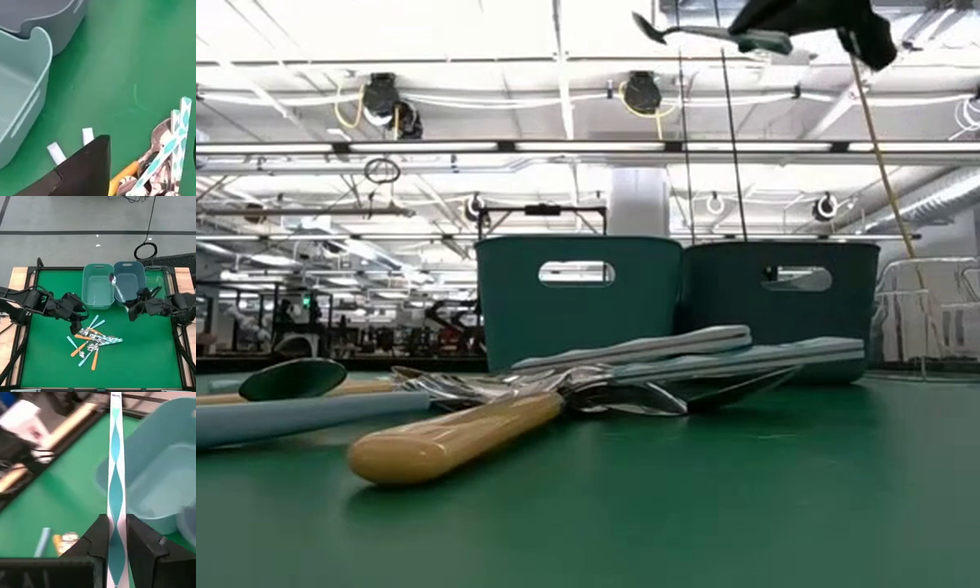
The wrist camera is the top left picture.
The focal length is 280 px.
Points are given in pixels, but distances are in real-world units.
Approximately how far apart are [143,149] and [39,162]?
0.467 feet

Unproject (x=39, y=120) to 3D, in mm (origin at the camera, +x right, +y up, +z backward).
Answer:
(-80, -31, -400)

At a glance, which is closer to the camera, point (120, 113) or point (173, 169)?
point (173, 169)

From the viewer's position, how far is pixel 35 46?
350 mm

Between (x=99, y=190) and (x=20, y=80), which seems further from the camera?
(x=20, y=80)

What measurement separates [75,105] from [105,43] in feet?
0.40

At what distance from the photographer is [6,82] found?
418mm

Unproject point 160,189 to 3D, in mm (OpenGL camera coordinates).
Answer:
(82, -120, -354)

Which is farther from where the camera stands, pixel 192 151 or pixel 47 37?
pixel 192 151

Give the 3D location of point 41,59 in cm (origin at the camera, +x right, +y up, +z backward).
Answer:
(-6.9, 4.8, -35.5)

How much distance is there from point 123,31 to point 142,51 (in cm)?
5.1

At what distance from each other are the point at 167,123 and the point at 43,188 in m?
0.35

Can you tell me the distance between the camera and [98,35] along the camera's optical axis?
47.1 cm

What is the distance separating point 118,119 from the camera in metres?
0.41

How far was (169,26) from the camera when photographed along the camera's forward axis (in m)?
0.49

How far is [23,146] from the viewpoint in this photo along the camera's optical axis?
0.38 meters

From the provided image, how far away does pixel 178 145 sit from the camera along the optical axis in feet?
1.23

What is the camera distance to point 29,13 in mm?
475

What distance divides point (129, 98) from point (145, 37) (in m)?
0.12

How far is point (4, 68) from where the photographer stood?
0.42 metres

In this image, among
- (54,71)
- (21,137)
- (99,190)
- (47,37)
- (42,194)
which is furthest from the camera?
(54,71)

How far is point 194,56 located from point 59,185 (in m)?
0.45

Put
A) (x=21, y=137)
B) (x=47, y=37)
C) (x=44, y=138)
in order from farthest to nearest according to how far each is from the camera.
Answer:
(x=44, y=138) → (x=21, y=137) → (x=47, y=37)
